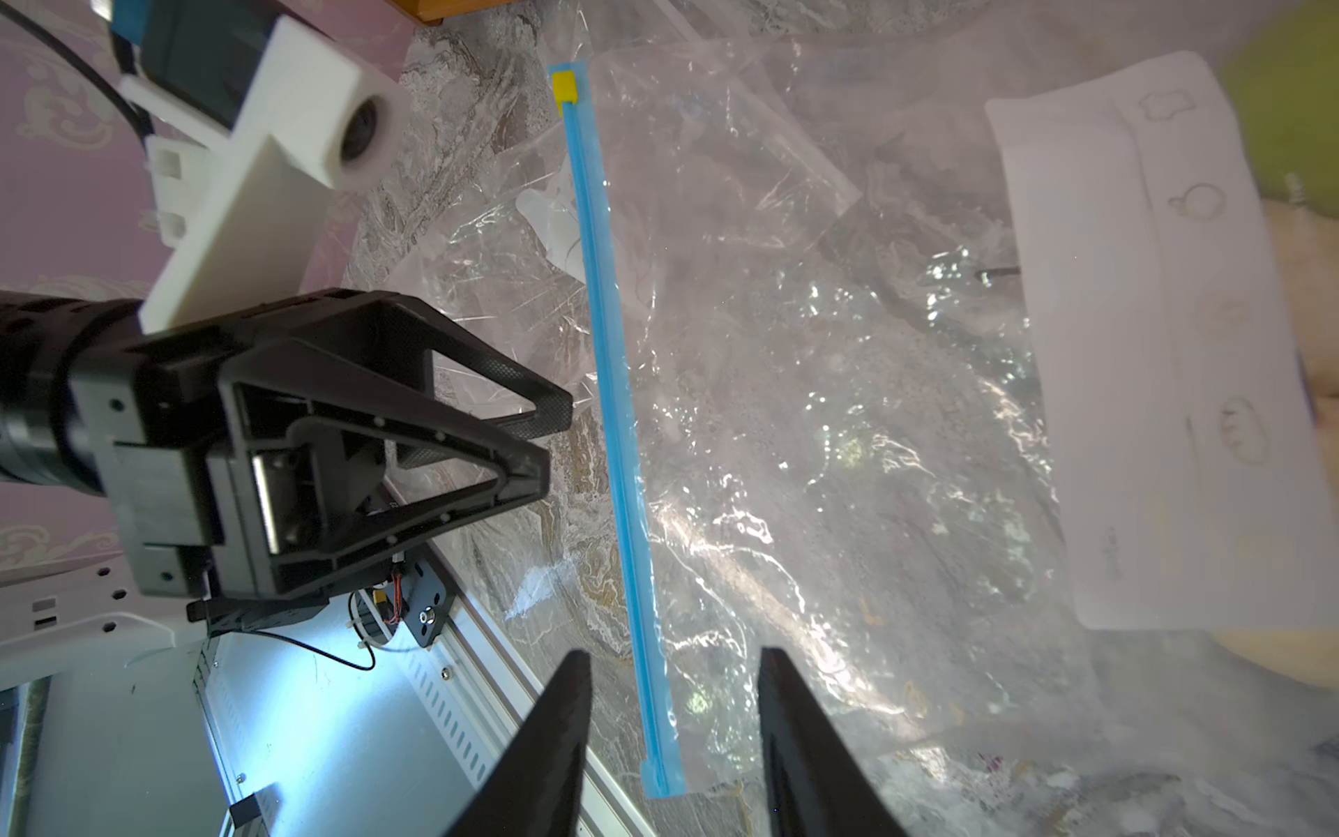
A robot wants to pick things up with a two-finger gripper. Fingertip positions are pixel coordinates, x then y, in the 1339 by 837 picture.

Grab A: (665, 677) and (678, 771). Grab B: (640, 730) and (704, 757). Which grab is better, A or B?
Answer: B

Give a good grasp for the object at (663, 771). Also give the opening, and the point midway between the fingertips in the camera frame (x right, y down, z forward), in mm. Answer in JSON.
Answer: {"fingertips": [[635, 720], [711, 754]], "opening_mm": 55, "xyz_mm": [1, 189, 292]}

